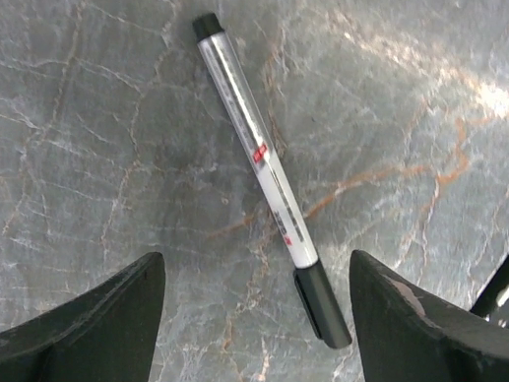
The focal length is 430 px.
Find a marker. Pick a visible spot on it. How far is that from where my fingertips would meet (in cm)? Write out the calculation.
Where the fingertips would meet: at (255, 262), depth ≈ 14.9 cm
Marker: at (313, 286), depth ≈ 17.5 cm
Ahead = object depth - fingertip depth = 17.5 - 14.9 = 2.6 cm
Right of the fingertips ≈ 2.4 cm
Down from the fingertips ≈ 1.3 cm
Distance = √(ahead² + right² + down²) = √(2.6² + 2.4² + 1.3²) = 3.8 cm
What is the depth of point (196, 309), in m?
0.189
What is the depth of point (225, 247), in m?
0.179
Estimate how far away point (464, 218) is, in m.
0.173
